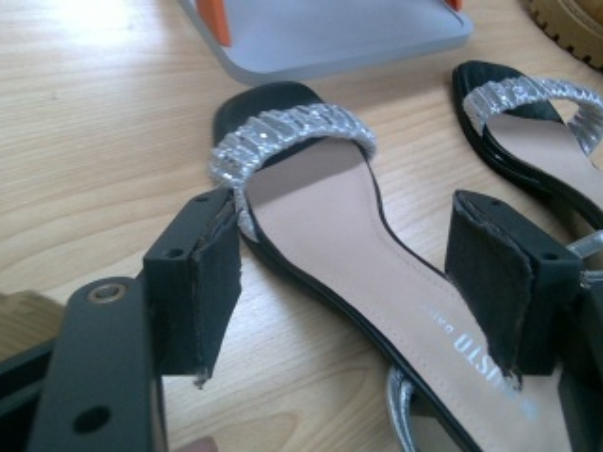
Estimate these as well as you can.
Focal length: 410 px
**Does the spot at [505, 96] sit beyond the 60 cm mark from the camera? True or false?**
False.

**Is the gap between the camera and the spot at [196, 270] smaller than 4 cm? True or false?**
False.

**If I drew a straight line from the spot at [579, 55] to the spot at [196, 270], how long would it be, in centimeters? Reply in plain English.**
Best guess: 47.6 cm.

